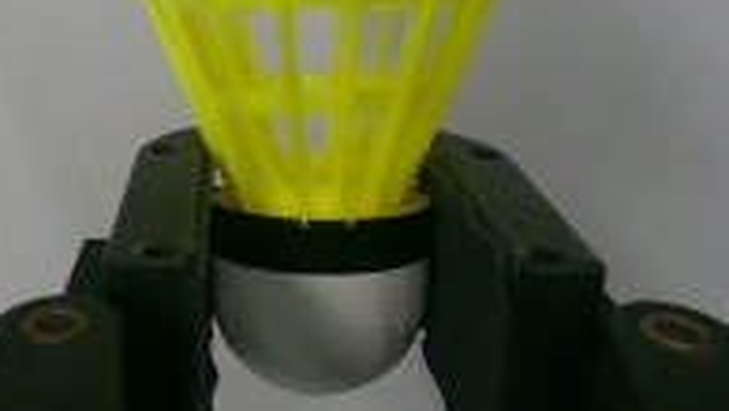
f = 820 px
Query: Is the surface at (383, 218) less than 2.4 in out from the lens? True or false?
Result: False
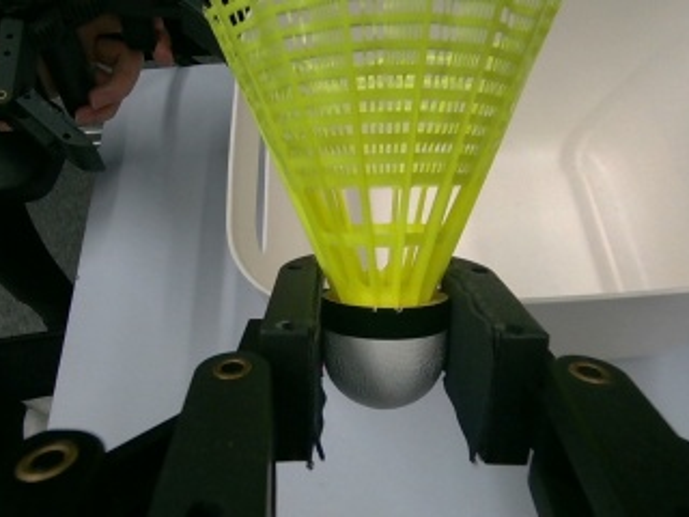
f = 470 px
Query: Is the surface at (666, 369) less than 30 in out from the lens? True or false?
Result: True
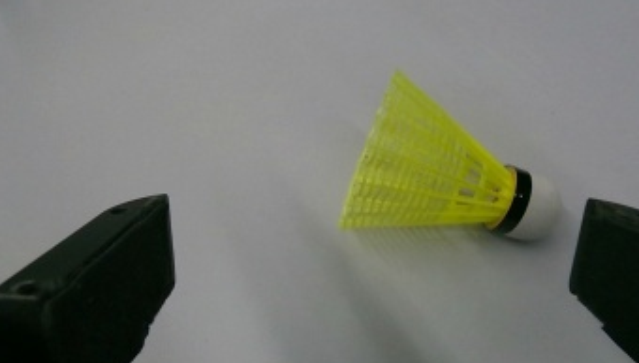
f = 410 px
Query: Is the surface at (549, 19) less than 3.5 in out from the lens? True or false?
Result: False
